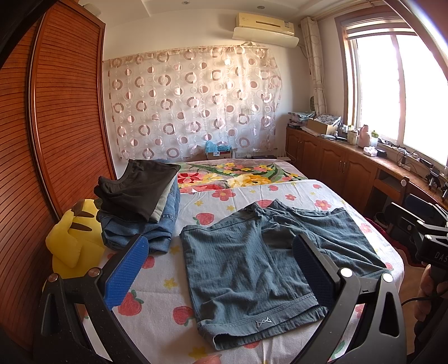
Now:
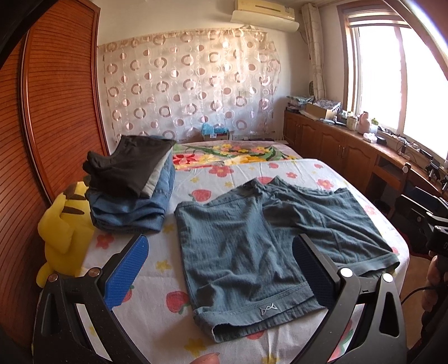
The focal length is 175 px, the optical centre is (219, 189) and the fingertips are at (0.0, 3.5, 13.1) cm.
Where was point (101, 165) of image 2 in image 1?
[112, 191]
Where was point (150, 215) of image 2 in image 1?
[158, 238]
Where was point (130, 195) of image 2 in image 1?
[139, 219]
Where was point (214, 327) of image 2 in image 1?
[215, 336]
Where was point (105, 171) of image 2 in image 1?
[116, 197]
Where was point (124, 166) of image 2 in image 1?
[134, 193]
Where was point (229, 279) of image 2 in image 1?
[229, 296]
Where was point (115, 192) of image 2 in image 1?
[125, 216]
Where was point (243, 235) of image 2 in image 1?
[242, 257]
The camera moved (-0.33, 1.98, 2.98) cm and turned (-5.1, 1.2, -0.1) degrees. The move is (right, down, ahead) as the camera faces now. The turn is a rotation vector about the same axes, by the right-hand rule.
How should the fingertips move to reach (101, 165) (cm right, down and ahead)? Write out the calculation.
Match in image 1: (112, 191)
Lens distortion: too large to triangulate
Depth ≈ 25.6 cm
Right of the camera ≈ -21.0 cm
Down from the camera ≈ -4.2 cm
From the fingertips = (right, down, depth) - fingertips = (-21.0, -4.2, 25.6) - (0.0, 3.5, 13.1) = (-21.0, -7.7, 12.5) cm
Is that point where the fingertips would close? no
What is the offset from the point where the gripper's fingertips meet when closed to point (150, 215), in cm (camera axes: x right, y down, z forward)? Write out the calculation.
Match in image 1: (158, 238)
Lens distortion: small
With the camera's turn undone = (158, 238) rotated by (5.1, -1.2, 0.1) degrees = (155, 222)
Disparity in y = 222 - 215 = 7 px, too small to triangulate
Depth ≈ 29.1 cm
Right of the camera ≈ -12.4 cm
Down from the camera ≈ 4.6 cm
From the fingertips = (right, down, depth) - fingertips = (-12.4, 4.6, 29.1) - (0.0, 3.5, 13.1) = (-12.4, 1.1, 16.0) cm
Is that point where the fingertips would close? no
